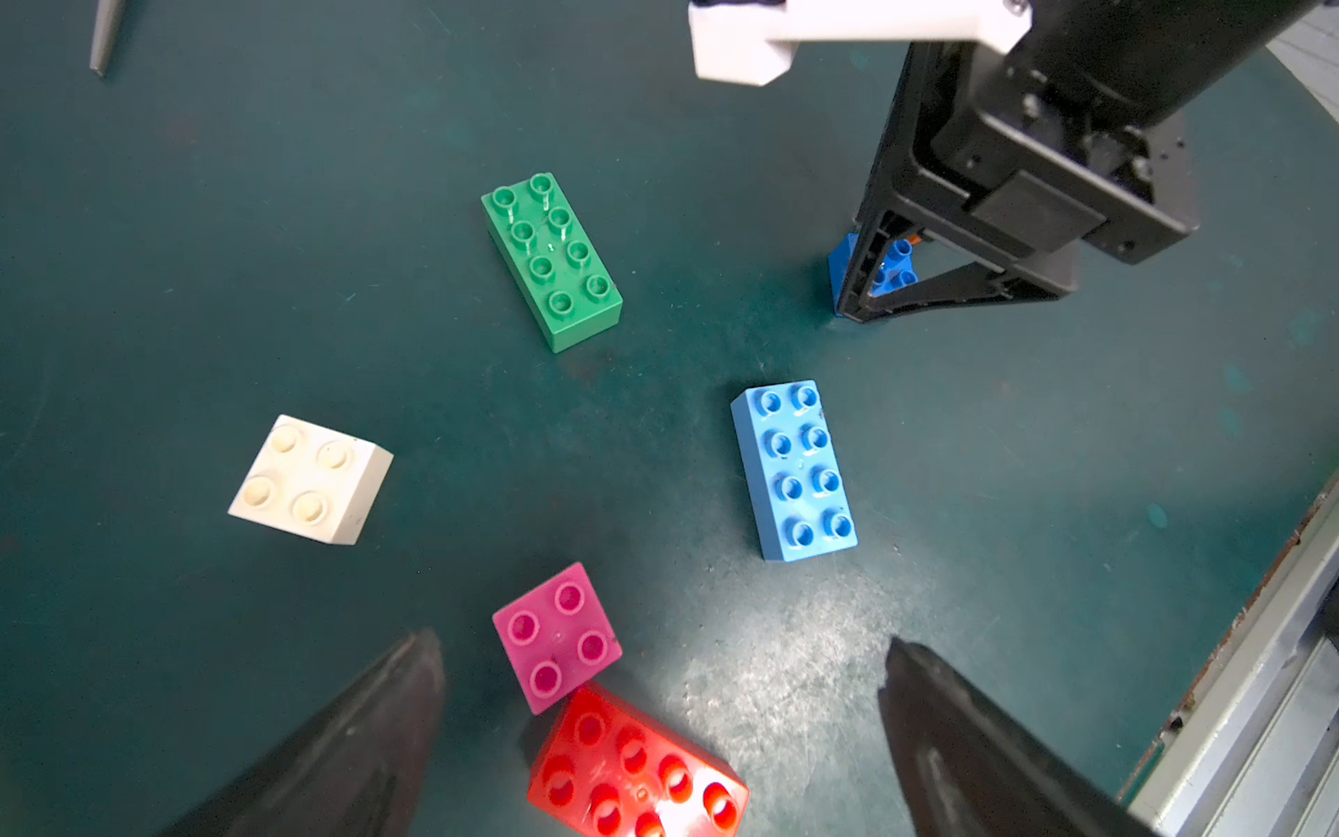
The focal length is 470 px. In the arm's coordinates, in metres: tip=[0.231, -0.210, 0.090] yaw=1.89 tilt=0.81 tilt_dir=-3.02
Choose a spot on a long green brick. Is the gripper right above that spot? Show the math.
Long green brick: pixel (546, 248)
Where the gripper would land: (622, 629)
Gap right in the image ≈ -0.036 m
Gap up in the image ≈ 0.134 m
Image right, in the arm's axes = (cos(yaw), sin(yaw)) = (cos(1.89), sin(1.89)) = (-0.314, 0.949)
Image up, in the arm's axes = (-sin(yaw), cos(yaw)) = (-0.949, -0.314)
Move = gap right · image right + gap up · image up = -0.036 · (-0.314, 0.949) + 0.134 · (-0.949, -0.314) = (-0.116, -0.076) m
New position = tip + move = (0.231, -0.210) + (-0.116, -0.076) = (0.115, -0.286) m
Distance to move = √((-0.116)² + (-0.076)²) = 0.139 m
Lined up (within 0.02 m)? 0.139 ≥ 0.02, so no
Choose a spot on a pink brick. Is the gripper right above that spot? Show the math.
Pink brick: pixel (555, 632)
Where the gripper would land: (622, 629)
Gap right in the image ≈ -0.024 m
Gap up in the image ≈ 0.002 m
Image right, in the arm's axes = (cos(yaw), sin(yaw)) = (cos(1.89), sin(1.89)) = (-0.314, 0.949)
Image up, in the arm's axes = (-sin(yaw), cos(yaw)) = (-0.949, -0.314)
Move = gap right · image right + gap up · image up = -0.024 · (-0.314, 0.949) + 0.002 · (-0.949, -0.314) = (0.006, -0.023) m
New position = tip + move = (0.231, -0.210) + (0.006, -0.023) = (0.237, -0.233) m
Distance to move = √(0.006² + (-0.023)²) = 0.024 m
Lined up (within 0.02 m)? 0.024 ≥ 0.02, so no
